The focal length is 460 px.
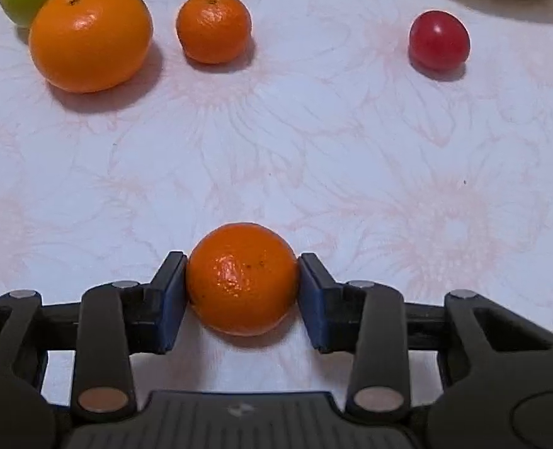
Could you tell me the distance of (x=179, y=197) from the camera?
188 millimetres

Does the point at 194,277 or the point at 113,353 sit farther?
the point at 194,277

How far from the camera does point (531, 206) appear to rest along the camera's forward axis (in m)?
0.198

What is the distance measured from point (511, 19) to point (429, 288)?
192 mm

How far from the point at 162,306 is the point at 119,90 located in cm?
14.0

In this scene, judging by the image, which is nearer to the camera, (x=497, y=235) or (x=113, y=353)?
(x=113, y=353)

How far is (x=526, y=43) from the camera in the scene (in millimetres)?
245

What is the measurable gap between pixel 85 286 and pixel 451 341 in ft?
0.443

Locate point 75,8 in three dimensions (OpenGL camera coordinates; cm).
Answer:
(-8.6, 9.1, -17.3)

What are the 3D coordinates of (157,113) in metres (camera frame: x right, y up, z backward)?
(-0.054, 0.050, -0.204)

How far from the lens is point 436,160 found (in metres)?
0.204

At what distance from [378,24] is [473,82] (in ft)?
0.203

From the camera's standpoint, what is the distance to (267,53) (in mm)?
224

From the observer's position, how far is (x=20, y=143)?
0.192 meters

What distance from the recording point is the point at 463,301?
9.4 cm

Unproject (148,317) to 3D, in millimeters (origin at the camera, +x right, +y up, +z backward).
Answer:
(-28, -21, -100)

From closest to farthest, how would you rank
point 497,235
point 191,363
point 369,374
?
point 369,374 → point 191,363 → point 497,235

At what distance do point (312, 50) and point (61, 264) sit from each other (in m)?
0.157

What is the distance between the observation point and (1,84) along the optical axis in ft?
0.673

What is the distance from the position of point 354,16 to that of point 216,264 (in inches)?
6.95

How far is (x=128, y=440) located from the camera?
5.2 cm

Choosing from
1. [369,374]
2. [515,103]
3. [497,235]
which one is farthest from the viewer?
[515,103]

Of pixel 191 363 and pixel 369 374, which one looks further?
pixel 191 363
